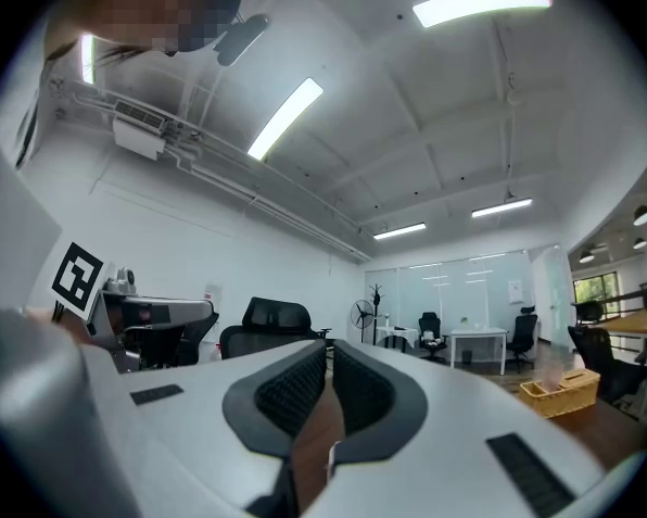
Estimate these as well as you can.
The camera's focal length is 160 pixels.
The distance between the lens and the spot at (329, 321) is 377.2 centimetres.
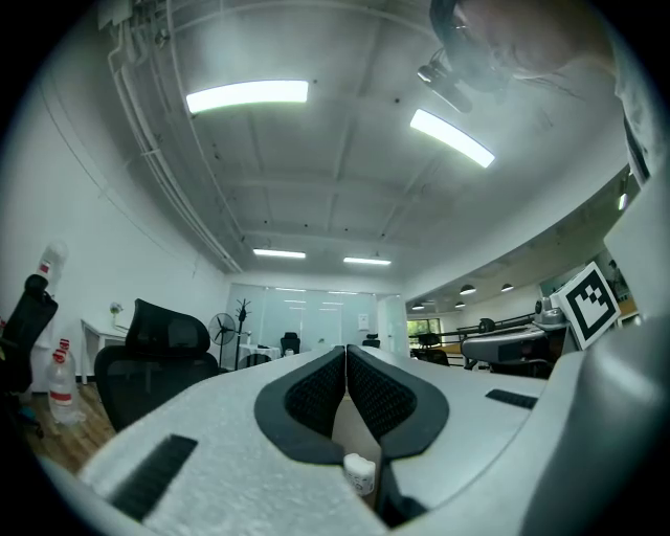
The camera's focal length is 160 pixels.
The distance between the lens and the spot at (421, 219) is 356.1 centimetres.
